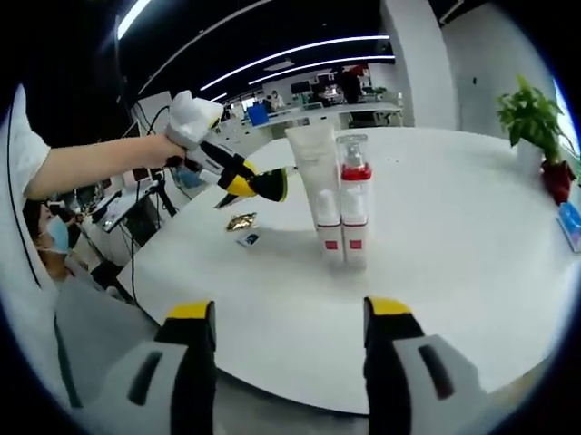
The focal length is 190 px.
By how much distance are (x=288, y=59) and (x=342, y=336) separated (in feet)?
19.698

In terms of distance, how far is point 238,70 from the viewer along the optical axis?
3.776 meters

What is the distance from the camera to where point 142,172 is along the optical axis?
21.12 inches

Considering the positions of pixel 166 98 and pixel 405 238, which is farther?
pixel 166 98

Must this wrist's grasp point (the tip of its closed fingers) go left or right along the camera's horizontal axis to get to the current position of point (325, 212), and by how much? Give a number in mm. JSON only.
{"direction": "right", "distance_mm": 29}

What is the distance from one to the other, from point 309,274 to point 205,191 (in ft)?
1.943

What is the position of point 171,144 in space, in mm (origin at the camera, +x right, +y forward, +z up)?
(-182, 239, 112)

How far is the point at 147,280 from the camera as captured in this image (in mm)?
334

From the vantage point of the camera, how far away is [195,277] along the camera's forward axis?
31.4cm

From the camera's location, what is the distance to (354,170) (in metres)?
0.209

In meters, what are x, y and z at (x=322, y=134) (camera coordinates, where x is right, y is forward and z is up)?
(0.040, 0.210, 0.098)

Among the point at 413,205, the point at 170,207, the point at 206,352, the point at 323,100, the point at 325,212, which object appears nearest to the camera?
the point at 206,352

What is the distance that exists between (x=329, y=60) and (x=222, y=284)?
5.840m

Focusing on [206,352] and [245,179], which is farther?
[245,179]

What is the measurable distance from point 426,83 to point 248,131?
8.702 ft

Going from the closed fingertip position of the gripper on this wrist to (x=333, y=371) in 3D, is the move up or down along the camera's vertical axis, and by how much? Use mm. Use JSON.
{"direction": "down", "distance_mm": 103}

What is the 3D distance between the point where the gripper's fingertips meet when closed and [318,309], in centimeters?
10.7

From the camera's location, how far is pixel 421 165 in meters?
0.442

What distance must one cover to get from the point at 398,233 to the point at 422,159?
0.365 meters

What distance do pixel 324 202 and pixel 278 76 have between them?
5.896 m

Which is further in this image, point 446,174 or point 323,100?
point 323,100

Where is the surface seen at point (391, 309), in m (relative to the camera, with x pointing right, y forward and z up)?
(0.057, 0.085, -0.051)

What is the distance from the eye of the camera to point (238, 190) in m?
0.298

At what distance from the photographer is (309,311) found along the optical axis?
0.215 m

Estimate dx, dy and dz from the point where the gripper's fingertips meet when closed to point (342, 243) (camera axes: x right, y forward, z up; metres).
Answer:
(0.055, 0.100, 0.022)

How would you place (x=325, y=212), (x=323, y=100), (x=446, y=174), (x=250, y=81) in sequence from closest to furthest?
(x=325, y=212)
(x=446, y=174)
(x=323, y=100)
(x=250, y=81)

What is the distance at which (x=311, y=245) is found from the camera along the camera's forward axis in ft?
1.029
